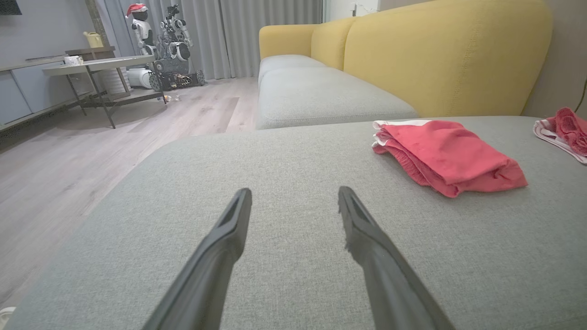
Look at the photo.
Question: Of the surface at (x=122, y=79) and the surface at (x=345, y=204), which has the smaller depth?
Answer: That would be the surface at (x=345, y=204).

Question: If you measured straight from the surface at (x=496, y=188) to the surface at (x=536, y=78) with a ruler, what would you get in millimetres?
Answer: 714 millimetres

Question: how far apart the surface at (x=365, y=317) and the surface at (x=122, y=79)
I need it in millimetres.
Answer: Approximately 3470 millimetres.

